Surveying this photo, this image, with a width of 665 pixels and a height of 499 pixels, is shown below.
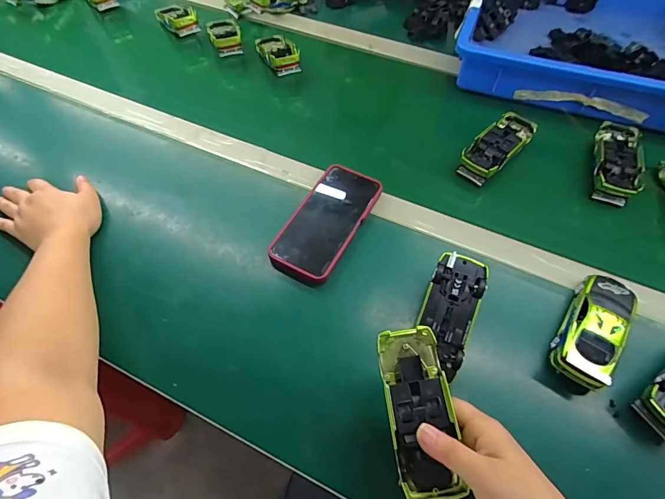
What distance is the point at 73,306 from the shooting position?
35.4cm

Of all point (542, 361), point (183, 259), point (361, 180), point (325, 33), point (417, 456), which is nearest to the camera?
point (417, 456)

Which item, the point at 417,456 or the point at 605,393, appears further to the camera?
the point at 605,393

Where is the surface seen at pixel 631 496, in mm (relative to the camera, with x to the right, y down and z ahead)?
(260, 215, 335)

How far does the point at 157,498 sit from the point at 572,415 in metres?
1.031

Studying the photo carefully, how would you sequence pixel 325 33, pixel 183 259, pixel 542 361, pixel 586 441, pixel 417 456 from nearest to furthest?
pixel 417 456
pixel 586 441
pixel 542 361
pixel 183 259
pixel 325 33

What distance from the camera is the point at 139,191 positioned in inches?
21.10

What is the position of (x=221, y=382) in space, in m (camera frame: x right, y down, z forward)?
(-0.115, 0.138, 0.401)

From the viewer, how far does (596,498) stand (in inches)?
13.32

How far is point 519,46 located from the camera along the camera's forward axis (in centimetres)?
66.6

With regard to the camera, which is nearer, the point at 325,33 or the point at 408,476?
the point at 408,476

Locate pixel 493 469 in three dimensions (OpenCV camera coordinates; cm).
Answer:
(11.7, 16.0, 28.0)

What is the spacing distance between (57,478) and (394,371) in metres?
0.246

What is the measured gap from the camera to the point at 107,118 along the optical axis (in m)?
0.616

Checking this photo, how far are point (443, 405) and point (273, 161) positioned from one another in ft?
1.269

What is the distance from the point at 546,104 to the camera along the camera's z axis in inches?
23.47

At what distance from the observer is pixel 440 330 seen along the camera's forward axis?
0.389m

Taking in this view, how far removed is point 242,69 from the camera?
2.335 feet

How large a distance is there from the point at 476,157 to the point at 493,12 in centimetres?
33.8

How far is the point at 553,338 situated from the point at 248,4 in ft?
2.473

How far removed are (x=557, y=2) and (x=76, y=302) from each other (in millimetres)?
939

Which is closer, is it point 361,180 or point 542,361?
point 542,361

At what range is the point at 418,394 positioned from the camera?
325 mm
